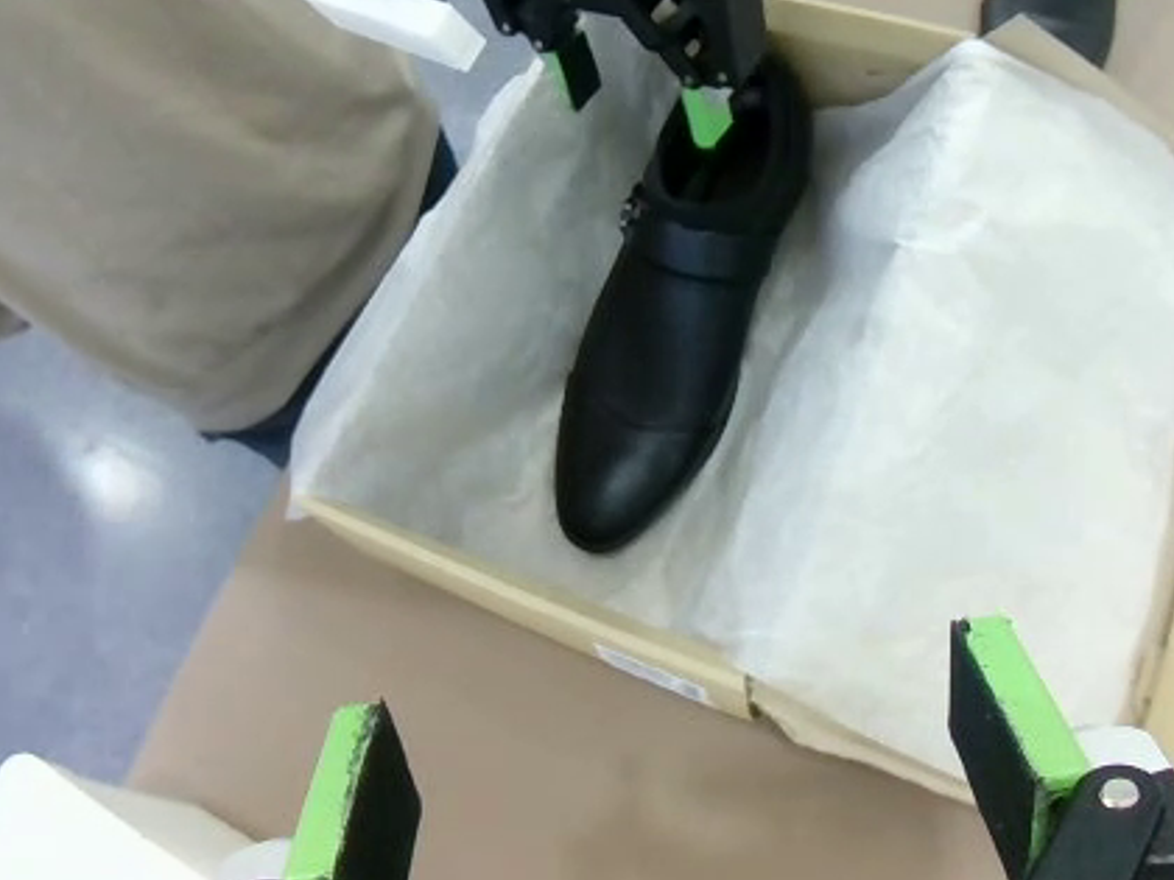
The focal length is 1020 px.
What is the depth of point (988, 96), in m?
0.45
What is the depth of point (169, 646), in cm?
159.4
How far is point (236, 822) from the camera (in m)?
0.49
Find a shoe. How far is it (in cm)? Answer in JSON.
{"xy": [652, 384], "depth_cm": 48.9}
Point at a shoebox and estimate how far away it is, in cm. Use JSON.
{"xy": [851, 57], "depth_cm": 51.6}
